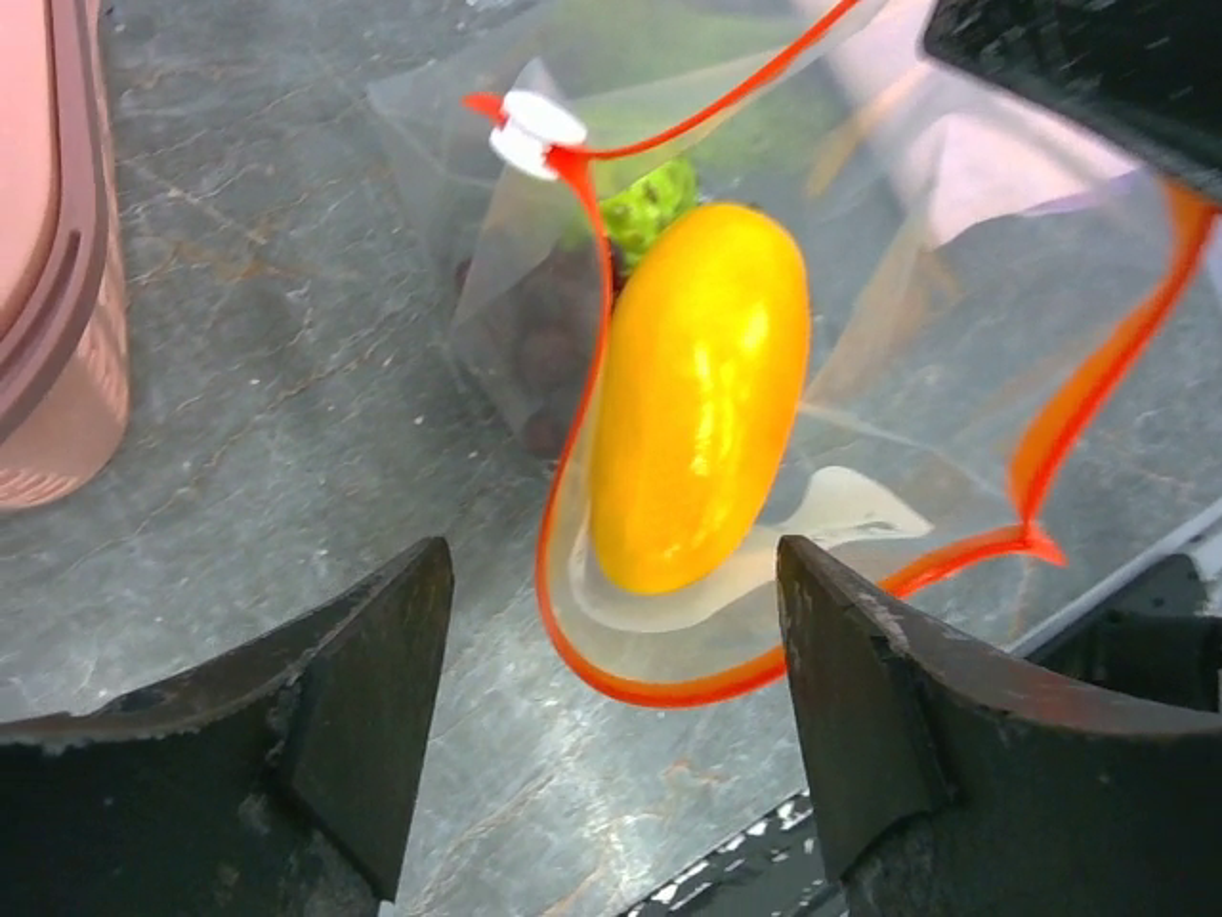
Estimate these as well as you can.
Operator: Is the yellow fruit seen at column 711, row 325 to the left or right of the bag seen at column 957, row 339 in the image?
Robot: left
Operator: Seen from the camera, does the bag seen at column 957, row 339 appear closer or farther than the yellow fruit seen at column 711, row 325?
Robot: farther
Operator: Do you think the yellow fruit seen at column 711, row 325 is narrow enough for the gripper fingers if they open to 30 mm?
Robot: Nope
